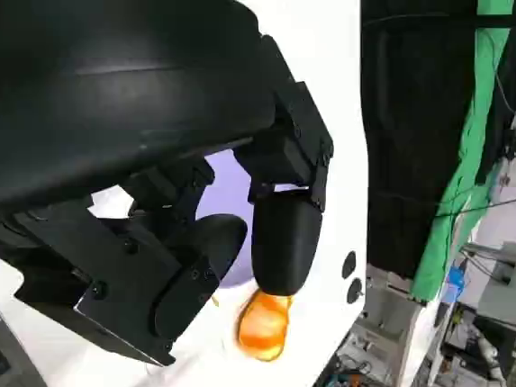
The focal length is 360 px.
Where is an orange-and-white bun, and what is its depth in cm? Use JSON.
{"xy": [263, 328], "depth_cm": 42.8}
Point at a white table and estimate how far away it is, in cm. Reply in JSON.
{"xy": [330, 55], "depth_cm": 45.8}
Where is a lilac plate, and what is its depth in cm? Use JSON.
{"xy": [223, 184], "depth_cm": 35.2}
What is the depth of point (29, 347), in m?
0.239
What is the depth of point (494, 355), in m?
1.585
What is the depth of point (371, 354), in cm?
216.2
